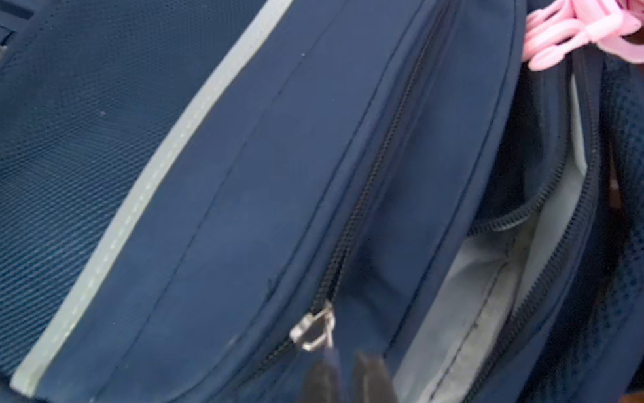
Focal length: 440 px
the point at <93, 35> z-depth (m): 0.176
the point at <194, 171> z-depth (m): 0.145
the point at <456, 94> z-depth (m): 0.173
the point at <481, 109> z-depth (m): 0.171
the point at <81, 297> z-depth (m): 0.142
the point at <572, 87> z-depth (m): 0.182
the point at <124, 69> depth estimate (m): 0.167
